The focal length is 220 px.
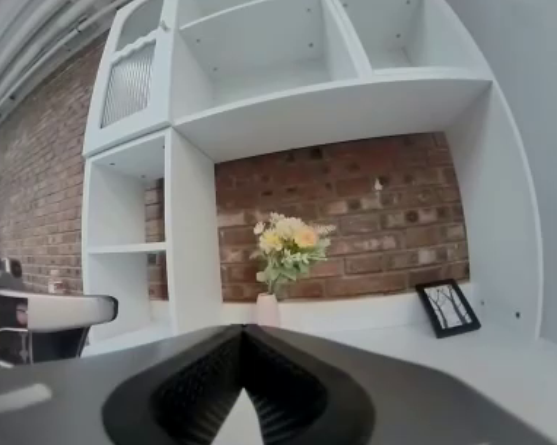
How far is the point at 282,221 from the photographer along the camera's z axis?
0.481m

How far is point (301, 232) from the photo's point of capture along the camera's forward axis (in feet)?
1.441

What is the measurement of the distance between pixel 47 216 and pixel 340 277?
1487mm

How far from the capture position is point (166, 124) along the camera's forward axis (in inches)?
15.52

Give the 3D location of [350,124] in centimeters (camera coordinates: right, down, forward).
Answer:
(17.8, -23.2, 49.7)

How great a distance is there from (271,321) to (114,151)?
54.4cm

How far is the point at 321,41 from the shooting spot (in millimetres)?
533

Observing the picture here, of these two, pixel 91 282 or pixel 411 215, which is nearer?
pixel 91 282

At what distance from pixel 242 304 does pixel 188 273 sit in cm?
21.6

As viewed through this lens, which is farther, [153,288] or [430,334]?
[153,288]

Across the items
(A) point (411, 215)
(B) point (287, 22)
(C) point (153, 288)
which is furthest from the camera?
(C) point (153, 288)

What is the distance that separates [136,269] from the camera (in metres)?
0.578

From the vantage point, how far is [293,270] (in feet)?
1.456

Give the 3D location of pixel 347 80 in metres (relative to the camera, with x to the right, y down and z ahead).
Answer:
(0.134, -0.255, 0.357)

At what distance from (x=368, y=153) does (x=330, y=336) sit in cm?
52.4

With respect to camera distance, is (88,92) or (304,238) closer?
(304,238)

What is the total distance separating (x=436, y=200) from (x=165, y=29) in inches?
35.97

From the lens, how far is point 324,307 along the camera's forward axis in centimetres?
54.7

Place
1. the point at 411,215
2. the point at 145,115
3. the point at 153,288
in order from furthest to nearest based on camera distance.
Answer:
1. the point at 153,288
2. the point at 411,215
3. the point at 145,115

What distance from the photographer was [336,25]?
14.82 inches

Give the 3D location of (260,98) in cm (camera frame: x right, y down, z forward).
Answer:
(-2.9, -23.3, 37.7)

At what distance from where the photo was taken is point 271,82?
62.4cm

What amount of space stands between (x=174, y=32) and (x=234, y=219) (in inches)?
22.31
